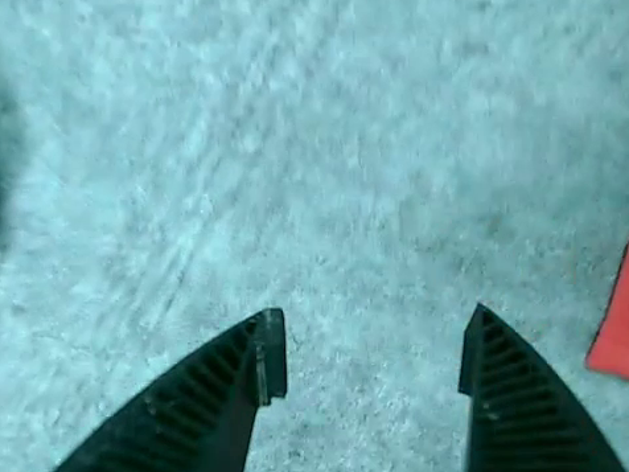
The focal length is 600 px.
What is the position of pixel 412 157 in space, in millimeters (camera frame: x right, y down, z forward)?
(36, -28, 218)

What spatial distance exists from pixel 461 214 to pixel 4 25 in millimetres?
188

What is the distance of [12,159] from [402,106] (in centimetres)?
15.4

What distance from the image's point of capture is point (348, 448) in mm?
237

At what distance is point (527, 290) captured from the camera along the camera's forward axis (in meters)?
0.225

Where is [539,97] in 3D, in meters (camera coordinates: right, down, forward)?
(0.080, -0.049, 0.214)

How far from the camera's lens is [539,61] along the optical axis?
21.1 centimetres

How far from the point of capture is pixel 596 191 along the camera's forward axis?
0.718 feet

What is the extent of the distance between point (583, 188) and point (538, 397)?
142mm

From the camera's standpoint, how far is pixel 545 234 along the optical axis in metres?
0.222

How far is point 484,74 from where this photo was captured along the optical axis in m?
0.213

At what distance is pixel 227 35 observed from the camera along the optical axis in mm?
215

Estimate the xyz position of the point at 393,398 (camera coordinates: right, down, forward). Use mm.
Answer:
(30, 63, 234)

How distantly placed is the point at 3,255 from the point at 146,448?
18.6cm

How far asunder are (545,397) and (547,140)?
5.52 inches

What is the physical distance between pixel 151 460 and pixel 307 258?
14.1 cm

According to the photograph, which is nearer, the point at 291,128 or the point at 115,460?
the point at 115,460

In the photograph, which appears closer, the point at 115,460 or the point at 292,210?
the point at 115,460

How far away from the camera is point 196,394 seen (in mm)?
102

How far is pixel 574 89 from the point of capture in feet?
0.699
